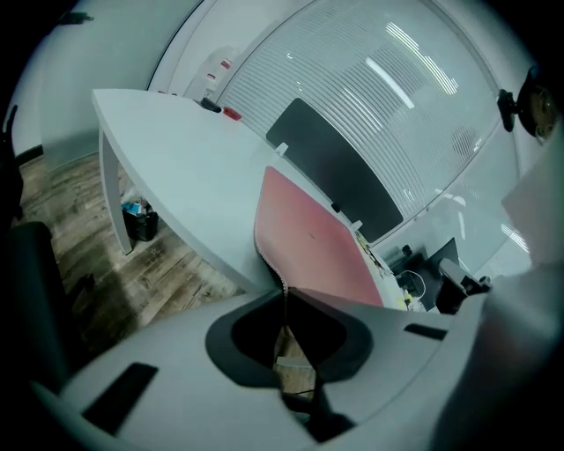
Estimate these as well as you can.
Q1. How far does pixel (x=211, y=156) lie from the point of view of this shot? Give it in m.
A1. 0.210 m from the camera.

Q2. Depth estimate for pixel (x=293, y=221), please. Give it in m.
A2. The depth is 0.251 m.

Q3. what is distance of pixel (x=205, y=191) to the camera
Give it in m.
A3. Close to 0.153 m.

